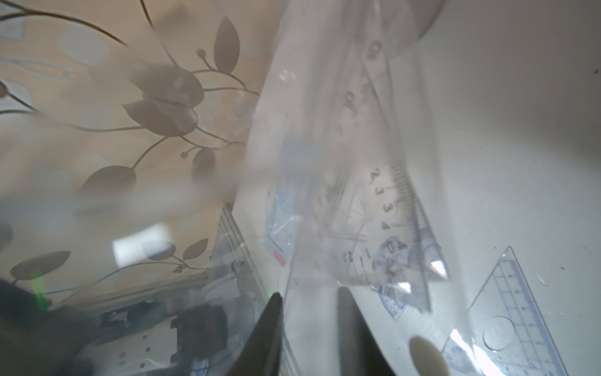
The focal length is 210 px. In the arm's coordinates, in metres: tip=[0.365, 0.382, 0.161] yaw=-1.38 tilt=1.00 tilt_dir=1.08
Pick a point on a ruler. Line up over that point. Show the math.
Ruler: pixel (512, 336)
Going straight down, the gripper lands at: (435, 255)
Offset right in the picture ≈ 0.049 m
Offset up in the picture ≈ -0.044 m
Picture right, in the arm's axes = (cos(yaw), sin(yaw)) = (cos(-1.38), sin(-1.38)) = (0.190, -0.982)
Picture up, in the arm's axes = (-sin(yaw), cos(yaw)) = (0.982, 0.190)
Move = offset right × picture right + offset up × picture up = 0.049 × (0.190, -0.982) + (-0.044) × (0.982, 0.190) = (-0.034, -0.056) m
New position = tip + move = (0.365, 0.382) + (-0.034, -0.056) = (0.331, 0.326) m
Length of the move = √((-0.034)² + (-0.056)²) = 0.066 m
Lined up before moving (within 0.02 m)? 0.066 ≥ 0.02, so no
